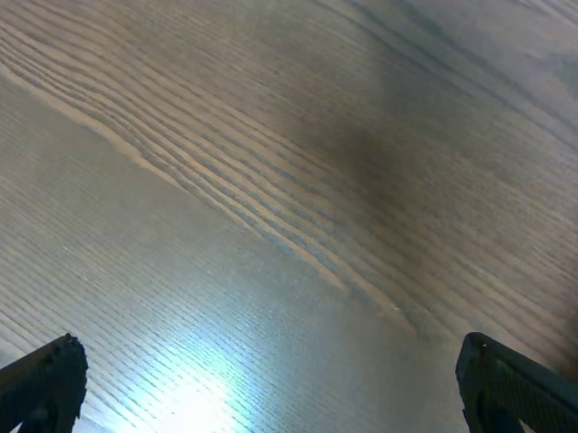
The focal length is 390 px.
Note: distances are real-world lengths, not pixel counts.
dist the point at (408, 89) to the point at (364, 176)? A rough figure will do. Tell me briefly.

Roughly 0.08 meters in a straight line.

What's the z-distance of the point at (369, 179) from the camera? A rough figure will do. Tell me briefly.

0.32 meters, roughly.

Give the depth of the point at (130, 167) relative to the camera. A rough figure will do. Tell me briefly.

Around 0.32 meters.

